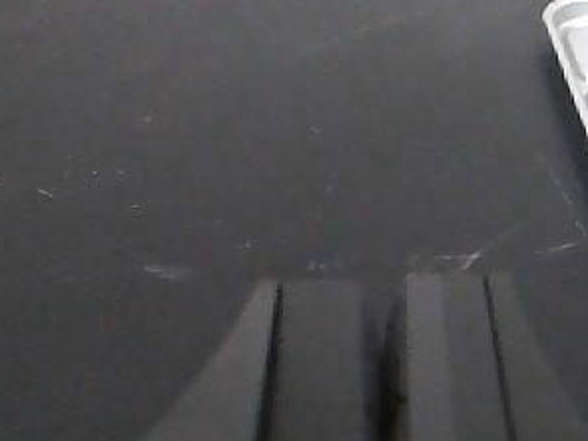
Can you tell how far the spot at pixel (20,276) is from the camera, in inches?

approx. 12.6 in

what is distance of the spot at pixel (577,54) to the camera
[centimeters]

approx. 37.4 cm

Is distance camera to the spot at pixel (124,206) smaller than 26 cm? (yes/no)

no

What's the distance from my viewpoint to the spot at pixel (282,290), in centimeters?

approx. 11.3 cm

